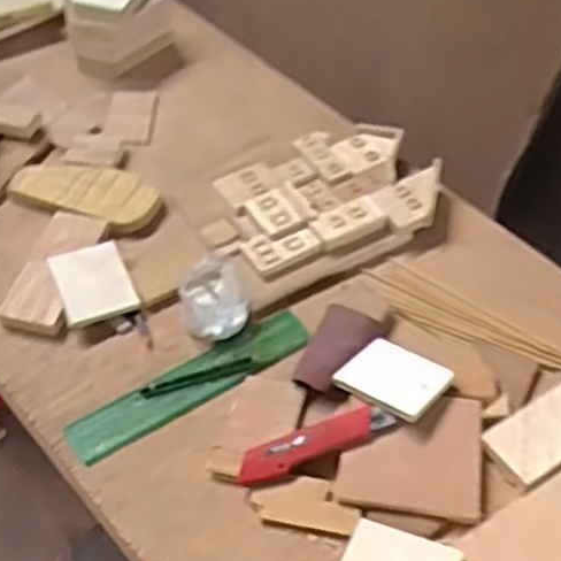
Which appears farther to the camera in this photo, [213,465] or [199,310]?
[199,310]

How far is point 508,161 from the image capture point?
116.8 cm

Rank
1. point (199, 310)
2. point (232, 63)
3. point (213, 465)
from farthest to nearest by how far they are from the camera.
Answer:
1. point (232, 63)
2. point (199, 310)
3. point (213, 465)

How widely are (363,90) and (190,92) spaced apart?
36.3 cm

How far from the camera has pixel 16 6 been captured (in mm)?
1166

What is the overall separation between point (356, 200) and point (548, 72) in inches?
13.83

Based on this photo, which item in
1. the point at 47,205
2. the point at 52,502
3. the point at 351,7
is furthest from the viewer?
the point at 52,502

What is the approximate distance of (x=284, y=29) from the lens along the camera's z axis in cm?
145.7

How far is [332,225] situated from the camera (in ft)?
2.974

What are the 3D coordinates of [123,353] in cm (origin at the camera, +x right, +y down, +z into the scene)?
(-15.5, 7.2, 84.4)

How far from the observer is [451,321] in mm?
863

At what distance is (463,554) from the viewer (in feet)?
2.261

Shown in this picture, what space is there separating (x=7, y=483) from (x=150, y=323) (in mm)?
856

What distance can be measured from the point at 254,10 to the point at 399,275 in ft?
2.573

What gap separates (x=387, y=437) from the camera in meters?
0.762

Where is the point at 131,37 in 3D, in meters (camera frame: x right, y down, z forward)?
(-0.189, -0.309, 1.093)

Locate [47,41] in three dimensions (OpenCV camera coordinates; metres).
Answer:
(-0.321, -0.328, 1.185)

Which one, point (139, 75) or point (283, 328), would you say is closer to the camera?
point (283, 328)

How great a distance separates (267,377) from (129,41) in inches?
20.38

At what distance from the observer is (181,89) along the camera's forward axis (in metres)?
1.085

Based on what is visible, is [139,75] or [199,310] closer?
[199,310]

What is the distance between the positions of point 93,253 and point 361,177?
30.7 centimetres

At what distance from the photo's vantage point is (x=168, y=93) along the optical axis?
3.554 ft
